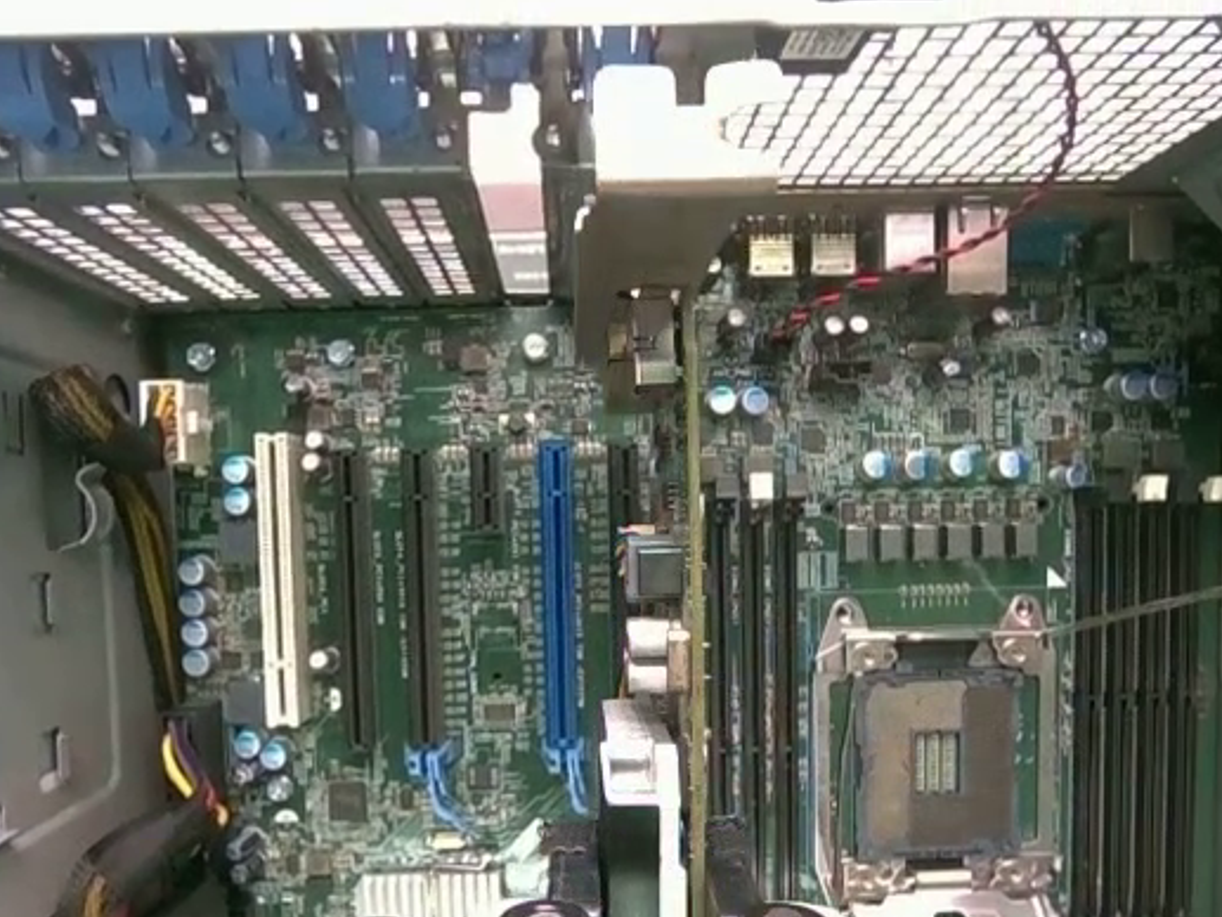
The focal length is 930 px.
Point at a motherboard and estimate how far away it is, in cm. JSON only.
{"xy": [433, 532], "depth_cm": 27.9}
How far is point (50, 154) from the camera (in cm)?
16.8
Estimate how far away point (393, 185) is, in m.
0.178
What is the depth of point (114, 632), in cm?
25.7
